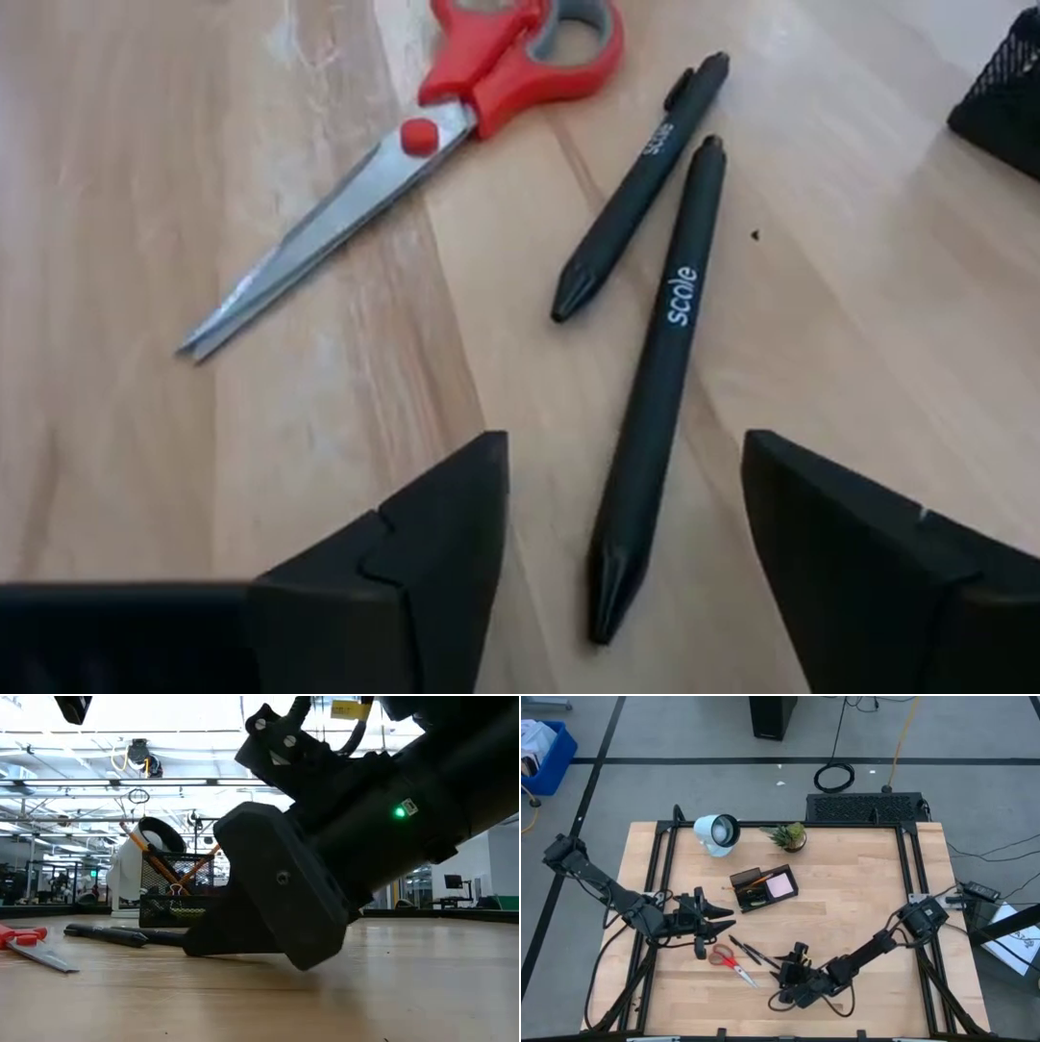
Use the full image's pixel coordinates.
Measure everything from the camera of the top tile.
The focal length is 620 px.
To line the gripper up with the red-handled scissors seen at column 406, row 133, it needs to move 5.0 centimeters to the left.
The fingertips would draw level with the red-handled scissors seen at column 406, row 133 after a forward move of 7.0 centimeters.
